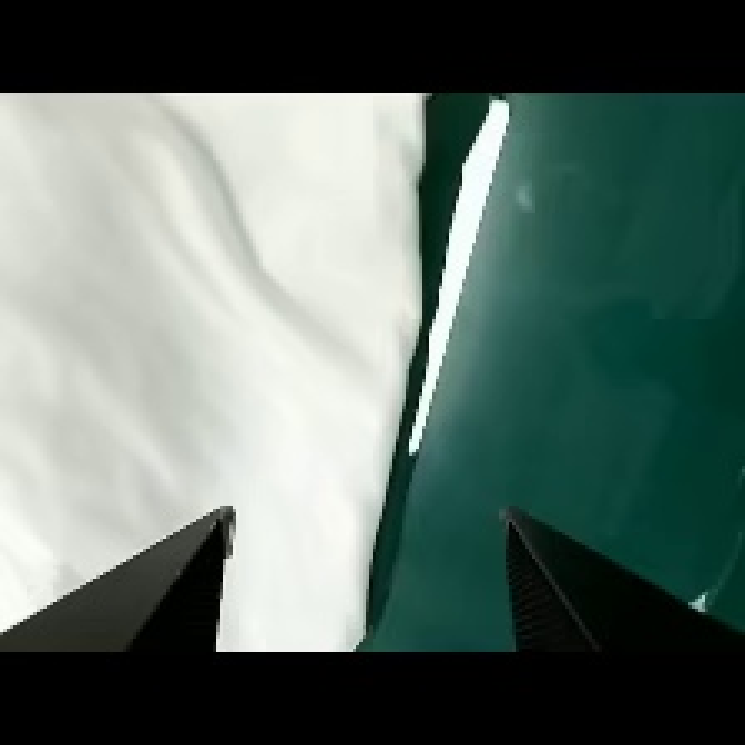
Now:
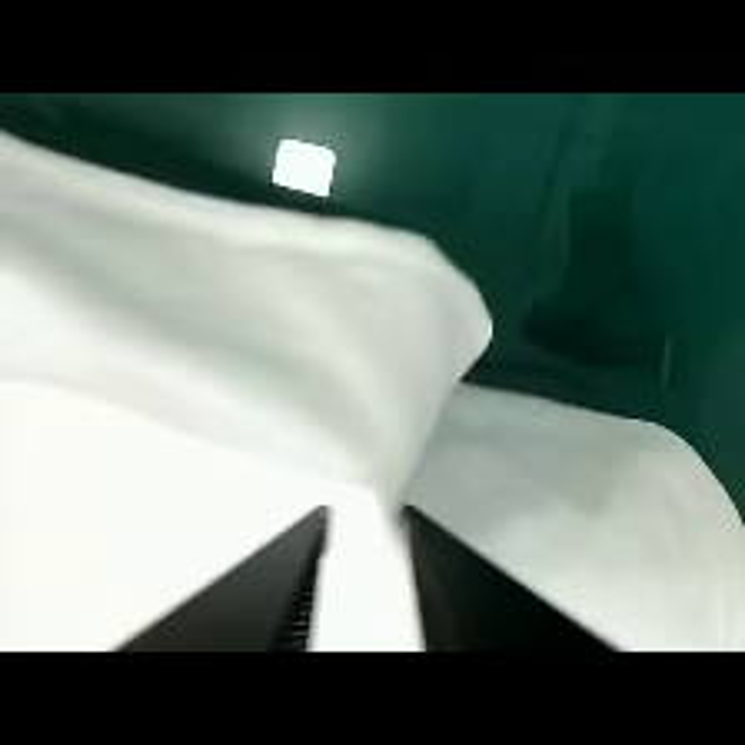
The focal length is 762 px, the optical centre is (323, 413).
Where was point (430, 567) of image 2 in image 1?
on the gripper
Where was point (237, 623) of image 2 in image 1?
on the gripper
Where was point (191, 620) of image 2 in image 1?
on the gripper
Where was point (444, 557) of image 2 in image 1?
on the gripper
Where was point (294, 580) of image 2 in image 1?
on the gripper
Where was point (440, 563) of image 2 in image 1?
on the gripper
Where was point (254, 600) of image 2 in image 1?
on the gripper
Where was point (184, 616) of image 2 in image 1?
on the gripper
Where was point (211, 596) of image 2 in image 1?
on the gripper
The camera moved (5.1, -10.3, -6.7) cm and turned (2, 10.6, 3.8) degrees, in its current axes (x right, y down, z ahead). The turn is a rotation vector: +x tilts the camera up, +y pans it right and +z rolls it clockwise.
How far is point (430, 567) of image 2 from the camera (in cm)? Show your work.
In image 1: it moves with the camera, so can't triangulate
Estimated depth: about 13.4 cm
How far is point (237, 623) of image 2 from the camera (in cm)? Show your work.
In image 1: it moves with the camera, so can't triangulate
Estimated depth: about 11.1 cm
